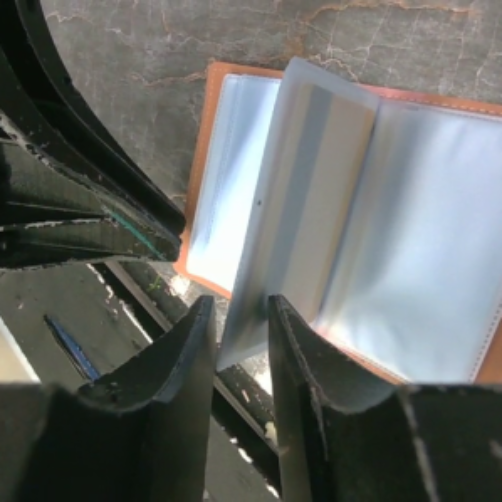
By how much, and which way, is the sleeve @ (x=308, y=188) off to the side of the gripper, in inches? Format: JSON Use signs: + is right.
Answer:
{"right_in": 0.8}
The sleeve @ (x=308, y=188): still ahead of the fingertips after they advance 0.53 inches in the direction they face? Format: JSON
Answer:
{"result": true}
